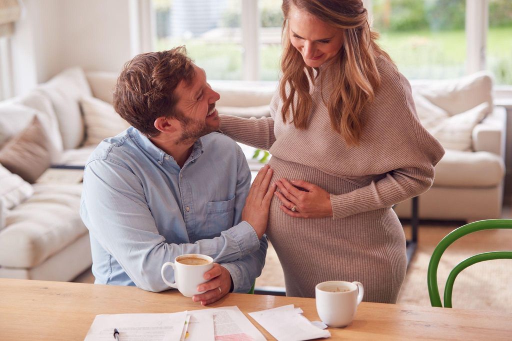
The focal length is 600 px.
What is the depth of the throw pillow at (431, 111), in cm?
449.6
